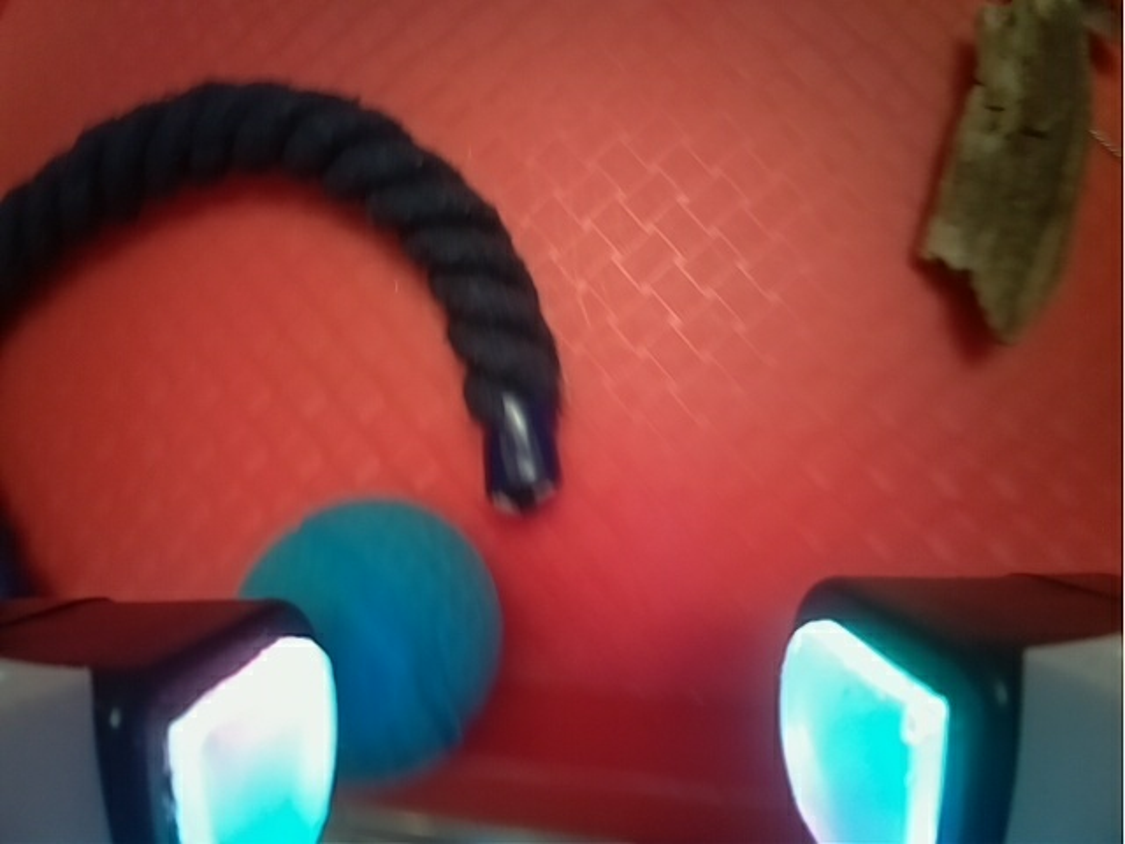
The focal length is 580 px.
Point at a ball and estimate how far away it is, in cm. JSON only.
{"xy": [396, 596], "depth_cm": 7.9}
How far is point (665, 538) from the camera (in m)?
0.106
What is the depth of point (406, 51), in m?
0.114
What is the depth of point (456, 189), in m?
0.098
